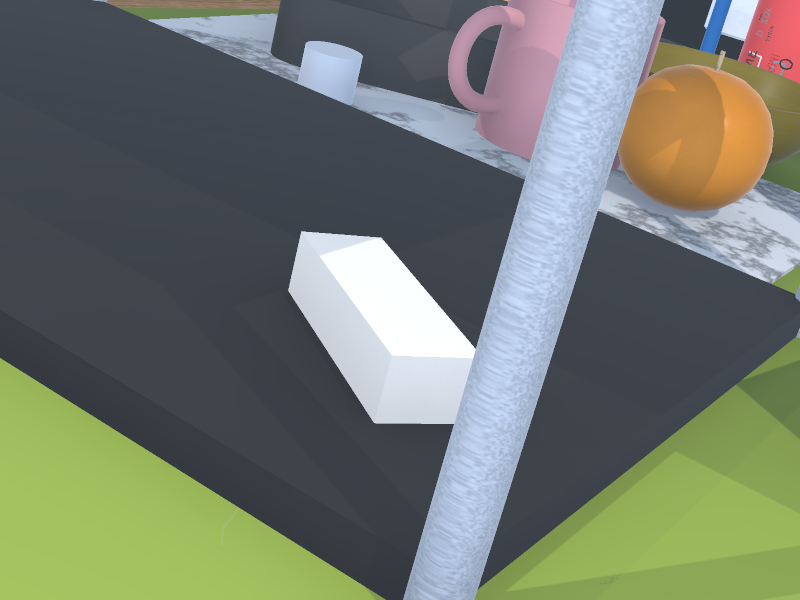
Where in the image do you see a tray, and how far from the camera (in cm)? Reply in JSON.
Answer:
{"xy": [392, 40], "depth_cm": 74.7}

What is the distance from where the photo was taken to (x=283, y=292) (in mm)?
428

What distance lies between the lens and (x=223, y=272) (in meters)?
0.432

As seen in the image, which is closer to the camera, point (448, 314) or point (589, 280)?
point (448, 314)

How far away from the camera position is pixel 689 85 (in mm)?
637

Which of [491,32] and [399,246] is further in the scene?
[491,32]

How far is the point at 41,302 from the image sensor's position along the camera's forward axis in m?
0.381

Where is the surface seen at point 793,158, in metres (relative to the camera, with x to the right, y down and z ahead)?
(0.263, -0.095, 0.859)

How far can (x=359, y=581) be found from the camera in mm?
317

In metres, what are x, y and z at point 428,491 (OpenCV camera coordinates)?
(0.007, 0.050, 0.335)

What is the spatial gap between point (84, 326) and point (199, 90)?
271 millimetres

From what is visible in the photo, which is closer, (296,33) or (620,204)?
(620,204)

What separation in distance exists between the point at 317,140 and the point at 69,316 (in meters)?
0.237

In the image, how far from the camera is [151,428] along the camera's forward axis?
34.6 cm

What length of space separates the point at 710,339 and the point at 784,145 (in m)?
0.297

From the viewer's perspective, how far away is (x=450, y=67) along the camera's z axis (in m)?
0.676

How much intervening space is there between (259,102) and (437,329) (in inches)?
11.13

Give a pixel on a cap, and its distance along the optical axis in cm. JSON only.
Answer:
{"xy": [330, 70], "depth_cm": 68.9}

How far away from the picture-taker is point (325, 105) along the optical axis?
0.650m
